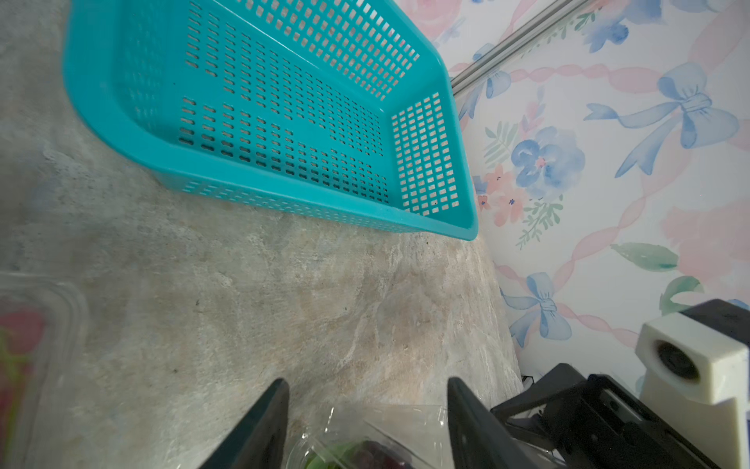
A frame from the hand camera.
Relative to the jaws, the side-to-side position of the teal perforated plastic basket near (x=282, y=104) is 10 centimeters left.
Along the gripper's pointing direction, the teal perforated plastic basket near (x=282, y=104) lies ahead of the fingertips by 26 centimeters.
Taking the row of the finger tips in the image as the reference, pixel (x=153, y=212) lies above it.
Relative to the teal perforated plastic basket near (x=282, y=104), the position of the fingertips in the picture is lower.
